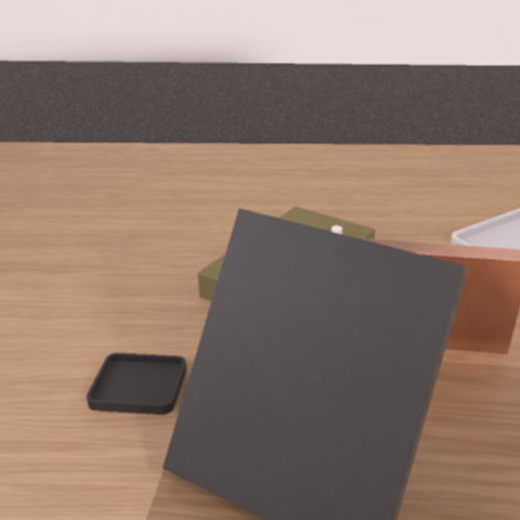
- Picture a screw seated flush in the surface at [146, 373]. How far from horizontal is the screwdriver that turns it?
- 90 degrees
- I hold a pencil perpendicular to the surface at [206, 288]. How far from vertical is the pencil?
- 90 degrees
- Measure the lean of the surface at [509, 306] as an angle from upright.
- 0 degrees
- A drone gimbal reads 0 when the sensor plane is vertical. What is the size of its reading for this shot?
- 31 degrees
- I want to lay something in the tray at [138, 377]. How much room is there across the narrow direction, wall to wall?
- 6 cm
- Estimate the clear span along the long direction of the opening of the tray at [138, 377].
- 7 cm
